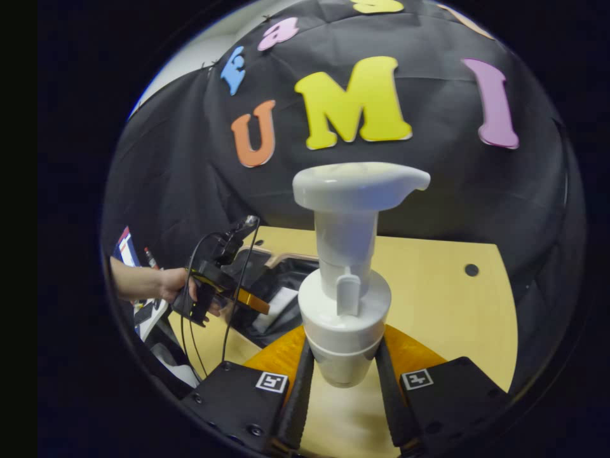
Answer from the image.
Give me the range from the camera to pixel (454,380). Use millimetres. 45
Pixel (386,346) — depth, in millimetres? 93
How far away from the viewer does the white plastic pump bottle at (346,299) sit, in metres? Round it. 0.08
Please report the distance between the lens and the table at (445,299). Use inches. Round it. 16
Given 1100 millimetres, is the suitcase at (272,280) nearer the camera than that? Yes
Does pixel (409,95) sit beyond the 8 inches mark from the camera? Yes
